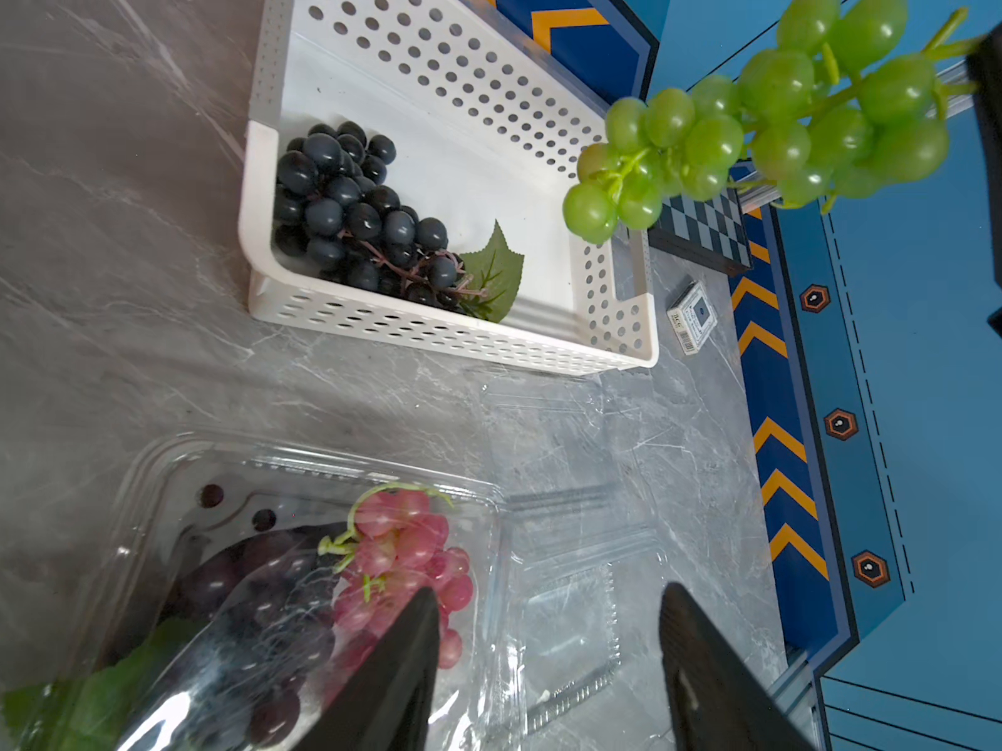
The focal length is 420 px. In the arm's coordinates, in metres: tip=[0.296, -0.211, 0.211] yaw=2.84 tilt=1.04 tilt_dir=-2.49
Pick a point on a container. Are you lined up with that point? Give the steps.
Container: at (210, 614)
Spot straight below the gripper: (343, 562)
Error right in the image ≈ -0.044 m
Error up in the image ≈ -0.013 m
Image right, in the arm's axes = (cos(yaw), sin(yaw)) = (cos(2.84), sin(2.84)) = (-0.955, 0.297)
Image up, in the arm's axes = (-sin(yaw), cos(yaw)) = (-0.297, -0.955)
Move = error right × image right + error up × image up = -0.044 × (-0.955, 0.297) + (-0.013) × (-0.297, -0.955) = (0.046, -0.001) m
Goal = tip + move = (0.296, -0.211) + (0.046, -0.001) = (0.342, -0.212) m
Distance to move = √(0.046² + (-0.001)²) = 0.046 m
Lined up (within 0.02 m)? 0.046 ≥ 0.02, so no
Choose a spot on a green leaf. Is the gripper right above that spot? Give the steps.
Green leaf: at (498, 267)
Spot straight below the gripper: (343, 562)
Error right in the image ≈ 0.082 m
Error up in the image ≈ 0.172 m
Image right, in the arm's axes = (cos(yaw), sin(yaw)) = (cos(2.84), sin(2.84)) = (-0.955, 0.297)
Image up, in the arm's axes = (-sin(yaw), cos(yaw)) = (-0.297, -0.955)
Move = error right × image right + error up × image up = 0.082 × (-0.955, 0.297) + 0.172 × (-0.297, -0.955) = (-0.129, -0.140) m
Goal = tip + move = (0.296, -0.211) + (-0.129, -0.140) = (0.167, -0.351) m
Distance to move = √((-0.129)² + (-0.140)²) = 0.190 m
Lined up (within 0.02 m)? 0.190 ≥ 0.02, so no
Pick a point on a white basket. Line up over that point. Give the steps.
White basket: at (410, 69)
Spot straight below the gripper: (343, 562)
Error right in the image ≈ 0.014 m
Error up in the image ≈ 0.310 m
Image right, in the arm's axes = (cos(yaw), sin(yaw)) = (cos(2.84), sin(2.84)) = (-0.955, 0.297)
Image up, in the arm's axes = (-sin(yaw), cos(yaw)) = (-0.297, -0.955)
Move = error right × image right + error up × image up = 0.014 × (-0.955, 0.297) + 0.310 × (-0.297, -0.955) = (-0.105, -0.292) m
Goal = tip + move = (0.296, -0.211) + (-0.105, -0.292) = (0.191, -0.503) m
Distance to move = √((-0.105)² + (-0.292)²) = 0.310 m
Lined up before the move (within 0.02 m)? 0.310 ≥ 0.02, so no
